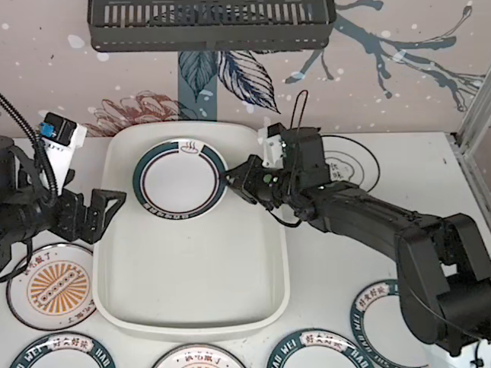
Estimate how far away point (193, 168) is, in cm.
106.2
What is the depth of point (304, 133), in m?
0.857
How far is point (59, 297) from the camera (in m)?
0.986
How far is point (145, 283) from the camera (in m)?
0.995
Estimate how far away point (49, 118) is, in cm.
65.3
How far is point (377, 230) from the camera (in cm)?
68.4
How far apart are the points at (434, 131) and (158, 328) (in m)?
0.797
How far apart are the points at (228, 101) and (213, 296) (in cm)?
44.9
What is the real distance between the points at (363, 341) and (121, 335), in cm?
40.4
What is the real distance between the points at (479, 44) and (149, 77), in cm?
65.6
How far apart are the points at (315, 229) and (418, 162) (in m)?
0.487
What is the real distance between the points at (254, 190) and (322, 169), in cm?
13.4
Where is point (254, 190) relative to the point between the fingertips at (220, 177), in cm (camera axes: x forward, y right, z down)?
-8.5, 5.1, 2.4
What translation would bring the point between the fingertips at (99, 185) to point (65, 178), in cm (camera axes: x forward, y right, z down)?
-10.2, -2.7, -0.8
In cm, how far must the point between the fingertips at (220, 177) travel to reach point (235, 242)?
12.9
